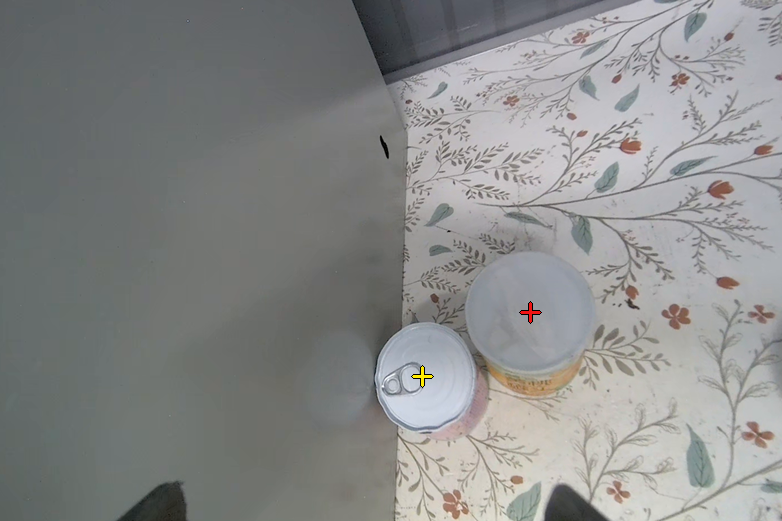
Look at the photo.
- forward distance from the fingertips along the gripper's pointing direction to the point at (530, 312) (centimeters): 14
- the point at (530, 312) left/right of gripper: right
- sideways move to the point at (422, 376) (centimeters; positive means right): 4
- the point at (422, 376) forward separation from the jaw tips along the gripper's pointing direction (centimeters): 16
